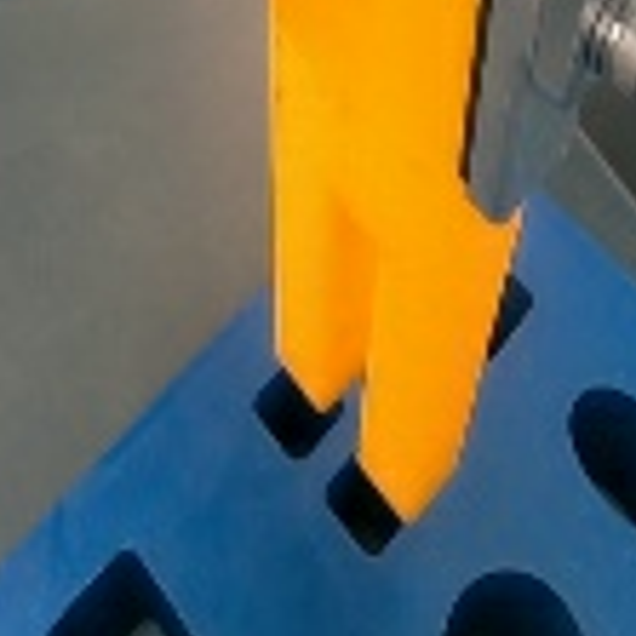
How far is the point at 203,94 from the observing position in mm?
413

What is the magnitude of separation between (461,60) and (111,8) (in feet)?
1.10

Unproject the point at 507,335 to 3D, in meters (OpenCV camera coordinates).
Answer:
(0.071, 0.004, 0.337)

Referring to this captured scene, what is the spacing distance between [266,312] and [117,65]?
0.525 feet

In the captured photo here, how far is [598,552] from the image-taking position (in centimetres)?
27.8

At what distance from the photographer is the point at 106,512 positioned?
0.28 meters

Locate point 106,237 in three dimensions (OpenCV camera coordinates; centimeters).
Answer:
(-9.0, -2.6, 38.0)

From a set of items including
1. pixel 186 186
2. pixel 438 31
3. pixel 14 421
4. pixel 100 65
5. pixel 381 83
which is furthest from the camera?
pixel 100 65

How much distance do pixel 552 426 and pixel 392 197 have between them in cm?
14.6

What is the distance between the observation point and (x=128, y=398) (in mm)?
352

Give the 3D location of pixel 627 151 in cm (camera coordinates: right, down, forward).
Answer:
(13.9, -5.6, 39.6)

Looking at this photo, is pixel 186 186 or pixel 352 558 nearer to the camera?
pixel 352 558

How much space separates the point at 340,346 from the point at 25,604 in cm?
11.2

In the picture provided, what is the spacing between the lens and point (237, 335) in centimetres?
30.5

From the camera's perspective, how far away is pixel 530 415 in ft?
0.97

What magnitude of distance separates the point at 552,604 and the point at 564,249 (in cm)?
9.7

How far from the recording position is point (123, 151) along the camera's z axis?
399mm

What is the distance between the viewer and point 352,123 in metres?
0.17

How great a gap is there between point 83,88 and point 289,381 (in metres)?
0.17

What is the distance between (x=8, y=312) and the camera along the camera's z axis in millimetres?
365

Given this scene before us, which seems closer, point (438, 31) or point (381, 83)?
point (438, 31)

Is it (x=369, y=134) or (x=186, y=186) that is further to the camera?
(x=186, y=186)

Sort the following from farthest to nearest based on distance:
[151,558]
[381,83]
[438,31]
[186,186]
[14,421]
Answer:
[186,186] > [14,421] > [151,558] > [381,83] > [438,31]
